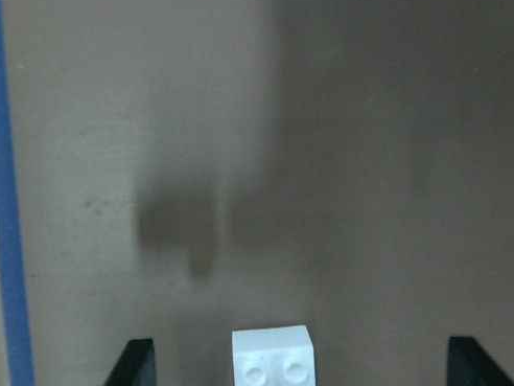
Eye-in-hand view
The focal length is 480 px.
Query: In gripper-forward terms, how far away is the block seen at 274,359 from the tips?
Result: It's 34 millimeters.
